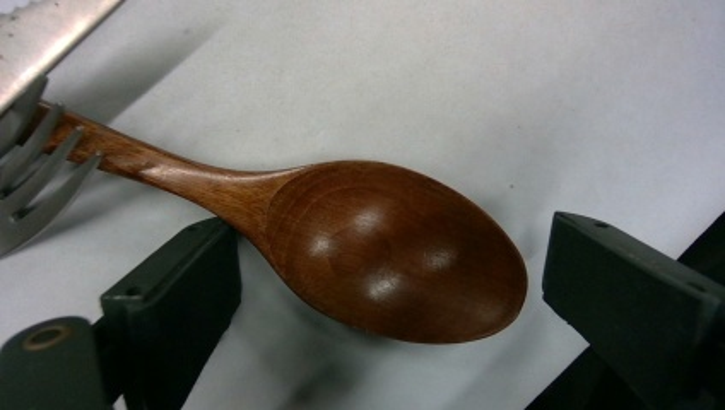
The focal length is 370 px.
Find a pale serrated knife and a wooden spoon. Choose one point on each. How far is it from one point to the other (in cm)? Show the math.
Pale serrated knife: at (47, 26), depth ≈ 7.1 cm
Wooden spoon: at (385, 250), depth ≈ 9.0 cm
Offset in the image plane ≈ 8.0 cm
Depth offset = 9.0 − 7.1 = 1.9 cm
Total distance = √(offset in the image plane² + depth offset²) = √(8.0² + 1.9²) = 8.2 cm
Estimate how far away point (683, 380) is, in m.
0.058
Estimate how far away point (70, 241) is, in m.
0.093
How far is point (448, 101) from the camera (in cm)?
10.4
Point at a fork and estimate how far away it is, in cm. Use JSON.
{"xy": [31, 205], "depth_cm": 8.8}
